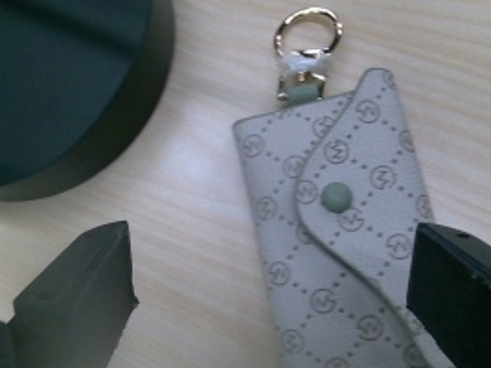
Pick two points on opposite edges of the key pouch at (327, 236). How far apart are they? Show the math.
Physical span ≈ 6.1 cm
Edges: (260, 251), (433, 215)
Span in the image = √((433 - 260)² + (251 - 215)²) = 177 px
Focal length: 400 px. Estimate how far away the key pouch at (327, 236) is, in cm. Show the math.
Depth = focal length × physical span / span in the image = 400 × 6.1 / 177 = 13.8 cm
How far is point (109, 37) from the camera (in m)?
0.18
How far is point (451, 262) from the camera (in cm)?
8.1
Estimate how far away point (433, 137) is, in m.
0.16
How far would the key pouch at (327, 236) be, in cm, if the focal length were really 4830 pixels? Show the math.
Depth = focal length × physical span / span in the image = 4830 × 6.1 / 177 = 166.5 cm
